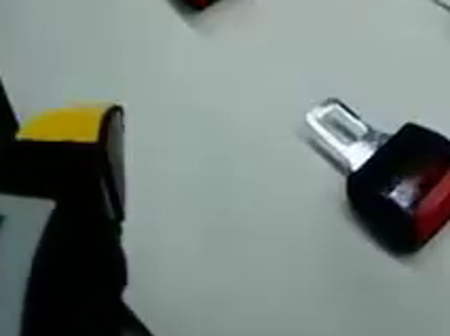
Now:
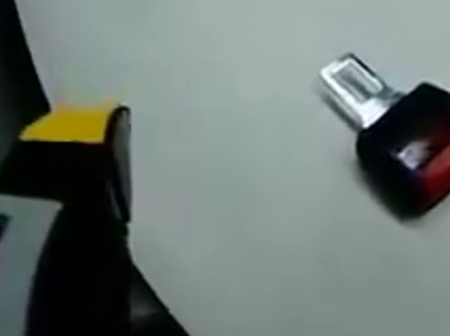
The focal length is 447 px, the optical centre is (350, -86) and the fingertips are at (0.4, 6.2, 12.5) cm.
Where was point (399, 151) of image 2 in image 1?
[391, 191]
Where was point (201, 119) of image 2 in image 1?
[188, 168]
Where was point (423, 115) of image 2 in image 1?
[412, 154]
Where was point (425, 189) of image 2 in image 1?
[418, 226]
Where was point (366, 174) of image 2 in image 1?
[357, 214]
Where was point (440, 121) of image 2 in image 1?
[429, 159]
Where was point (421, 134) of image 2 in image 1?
[411, 173]
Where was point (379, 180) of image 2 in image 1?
[370, 220]
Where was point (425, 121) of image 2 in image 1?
[415, 160]
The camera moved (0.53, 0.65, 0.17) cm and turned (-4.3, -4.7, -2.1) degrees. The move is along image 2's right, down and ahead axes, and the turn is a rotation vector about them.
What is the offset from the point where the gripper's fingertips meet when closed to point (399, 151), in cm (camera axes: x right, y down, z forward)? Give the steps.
In image 1: (391, 191)
Lens distortion: too large to triangulate
Depth by eye: about 16.4 cm
Right of the camera: about 2.0 cm
Down from the camera: about 9.7 cm
Offset = (right, down, depth) - fingertips = (2.0, 9.7, 16.4) - (0.4, 6.2, 12.5) = (1.6, 3.5, 3.9) cm
Between the fingers? no
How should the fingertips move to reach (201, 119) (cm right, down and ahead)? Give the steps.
In image 1: (188, 168)
Lens distortion: too large to triangulate
Depth by eye: about 19.9 cm
Right of the camera: about -7.5 cm
Down from the camera: about 10.3 cm
Offset = (right, down, depth) - fingertips = (-7.5, 10.3, 19.9) - (0.4, 6.2, 12.5) = (-7.9, 4.1, 7.4) cm
Between the fingers? no
